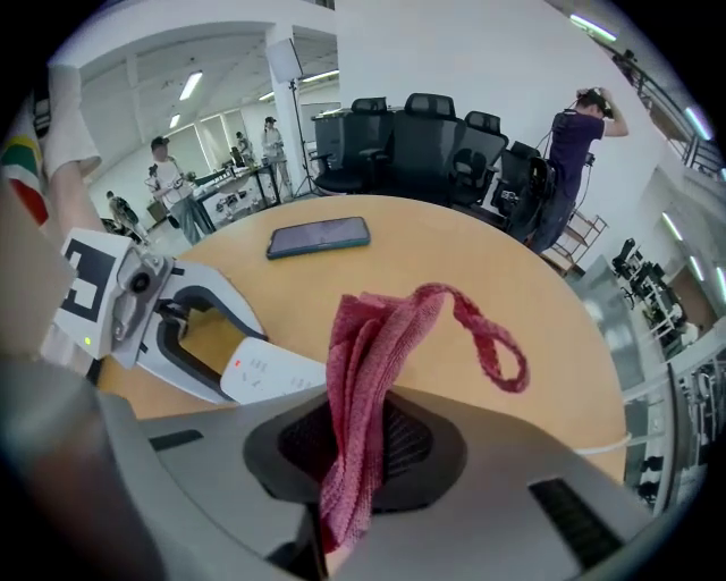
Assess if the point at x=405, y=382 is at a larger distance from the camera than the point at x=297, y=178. Nope.
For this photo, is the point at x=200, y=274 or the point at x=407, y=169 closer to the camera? The point at x=200, y=274.
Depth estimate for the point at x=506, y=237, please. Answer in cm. Around 28.3cm.
